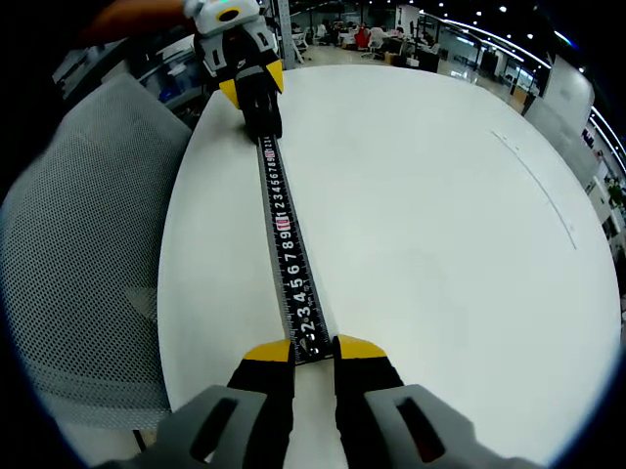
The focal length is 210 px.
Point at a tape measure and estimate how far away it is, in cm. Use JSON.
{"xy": [298, 303], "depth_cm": 12.9}
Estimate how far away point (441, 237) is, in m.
0.16
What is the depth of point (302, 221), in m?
0.17
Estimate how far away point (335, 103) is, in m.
0.29
